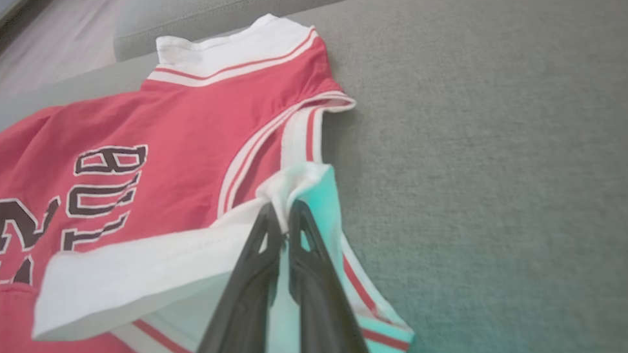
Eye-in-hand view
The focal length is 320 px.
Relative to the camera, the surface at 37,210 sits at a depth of twenty-one centimetres.
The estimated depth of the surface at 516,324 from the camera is twelve centimetres.
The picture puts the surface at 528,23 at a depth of twenty-two centimetres.
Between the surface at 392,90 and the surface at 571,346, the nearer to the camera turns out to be the surface at 571,346.
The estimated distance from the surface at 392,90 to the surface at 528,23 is ten centimetres.
